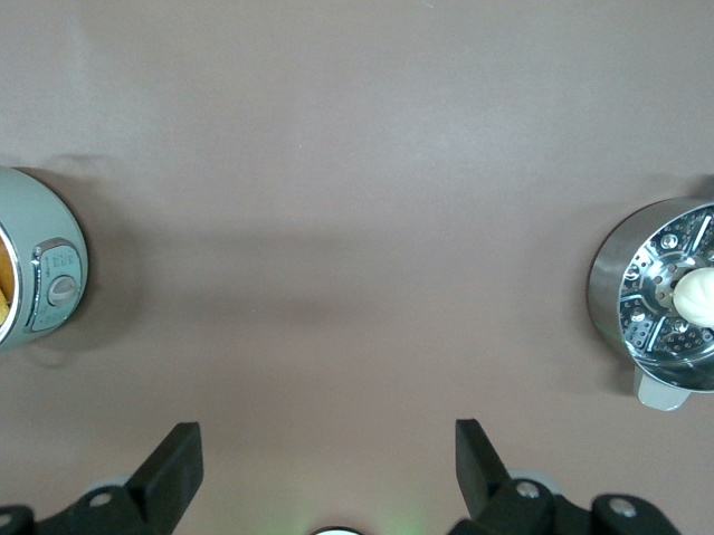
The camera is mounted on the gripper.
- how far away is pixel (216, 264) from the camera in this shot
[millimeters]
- Roughly 617 mm.
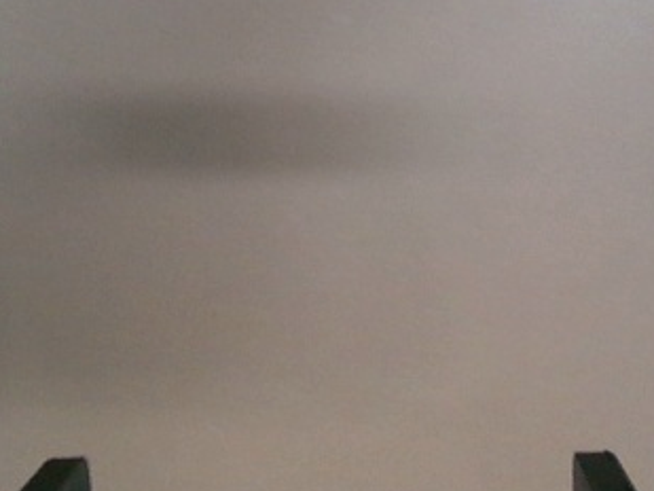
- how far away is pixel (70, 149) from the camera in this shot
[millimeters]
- Roughly 411 mm.
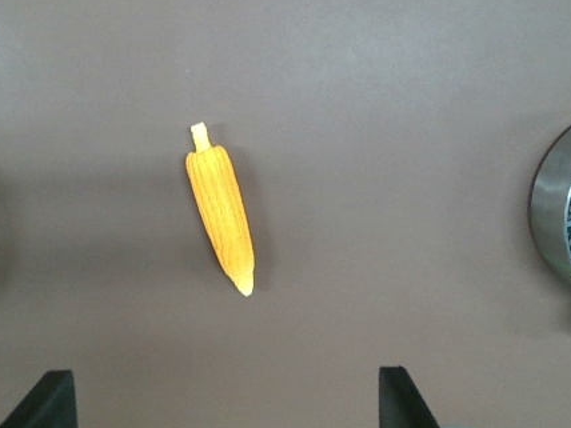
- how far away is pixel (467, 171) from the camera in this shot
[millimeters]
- Roughly 609 mm.
